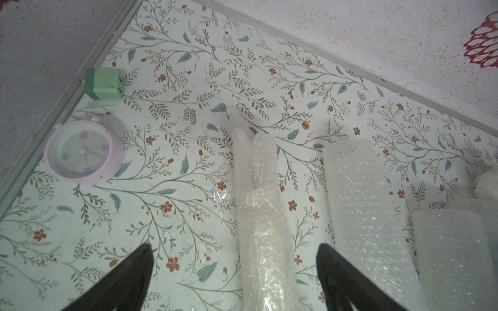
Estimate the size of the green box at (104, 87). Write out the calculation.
Real size ≈ 4.8 cm
Edges: (104, 68), (104, 99)
Apparent size = 99 − 68 = 31 px
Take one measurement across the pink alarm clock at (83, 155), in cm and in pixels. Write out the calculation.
Real size ≈ 8.9 cm
Edges: (76, 121), (89, 184)
Apparent size = √((89 − 76)² + (184 − 121)²) = 64 px
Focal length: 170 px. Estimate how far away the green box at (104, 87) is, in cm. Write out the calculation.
Distance from the camera = focal length × real size / apparent size = 170 × 4.8 / 31 = 26.3 cm
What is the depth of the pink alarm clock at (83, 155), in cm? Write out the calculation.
Distance from the camera = focal length × real size / apparent size = 170 × 8.9 / 64 = 23.6 cm
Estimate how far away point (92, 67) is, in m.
0.304
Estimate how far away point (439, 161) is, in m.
0.372
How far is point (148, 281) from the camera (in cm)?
8.8
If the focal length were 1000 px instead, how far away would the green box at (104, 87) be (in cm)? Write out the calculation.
Distance from the camera = focal length × real size / apparent size = 1000 × 4.8 / 31 = 154.8 cm
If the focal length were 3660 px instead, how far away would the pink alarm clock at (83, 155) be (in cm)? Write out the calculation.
Distance from the camera = focal length × real size / apparent size = 3660 × 8.9 / 64 = 509.0 cm
